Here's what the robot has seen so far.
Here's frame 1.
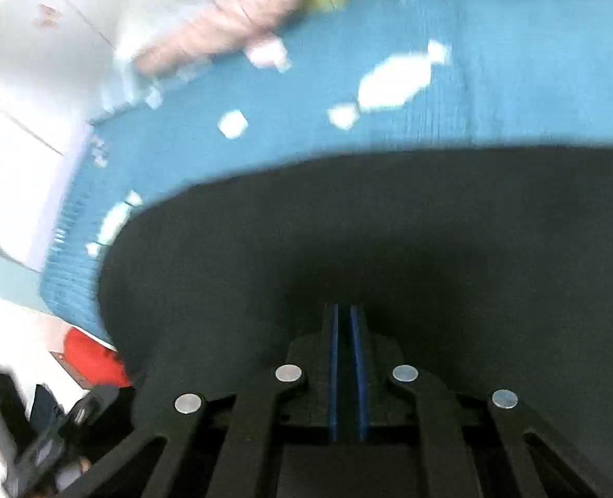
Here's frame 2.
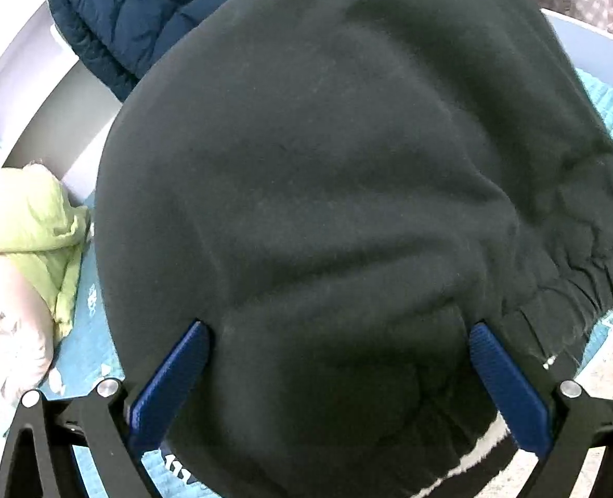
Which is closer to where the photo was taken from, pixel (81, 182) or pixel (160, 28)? pixel (160, 28)
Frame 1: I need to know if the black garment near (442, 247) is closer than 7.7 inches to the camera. yes
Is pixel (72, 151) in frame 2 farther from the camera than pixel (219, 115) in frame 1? yes
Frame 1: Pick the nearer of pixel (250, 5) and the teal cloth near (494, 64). teal cloth near (494, 64)
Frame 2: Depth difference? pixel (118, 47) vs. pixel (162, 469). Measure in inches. 8.8
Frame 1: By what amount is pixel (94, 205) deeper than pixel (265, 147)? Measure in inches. 8.5
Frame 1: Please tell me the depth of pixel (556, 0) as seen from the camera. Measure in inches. 9.0
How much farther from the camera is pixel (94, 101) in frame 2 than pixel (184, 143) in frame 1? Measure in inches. 10.1
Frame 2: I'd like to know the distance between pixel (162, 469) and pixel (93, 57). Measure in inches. 25.7
